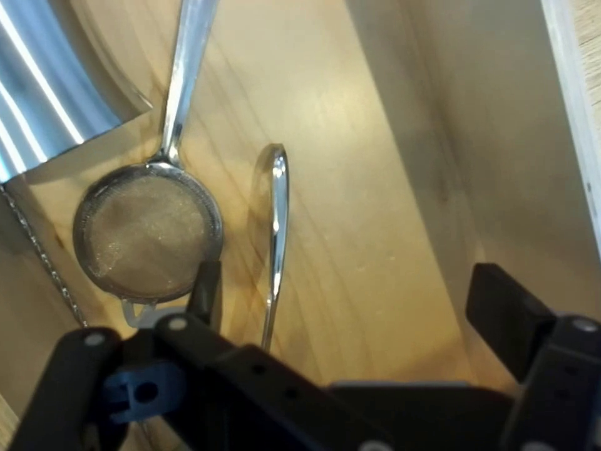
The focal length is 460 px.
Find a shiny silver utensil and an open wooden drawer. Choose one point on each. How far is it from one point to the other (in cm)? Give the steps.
Shiny silver utensil: at (278, 232), depth ≈ 26.0 cm
Open wooden drawer: at (581, 157), depth ≈ 19.7 cm
Difference across the image ≈ 13.1 cm
Depth difference = 26.0 − 19.7 = 6.3 cm
Straight-line distance = √(difference across the image² + depth difference²) = √(13.1² + 6.3²) = 14.5 cm
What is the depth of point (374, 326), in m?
0.292
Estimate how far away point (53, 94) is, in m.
0.161
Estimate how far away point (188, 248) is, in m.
0.249
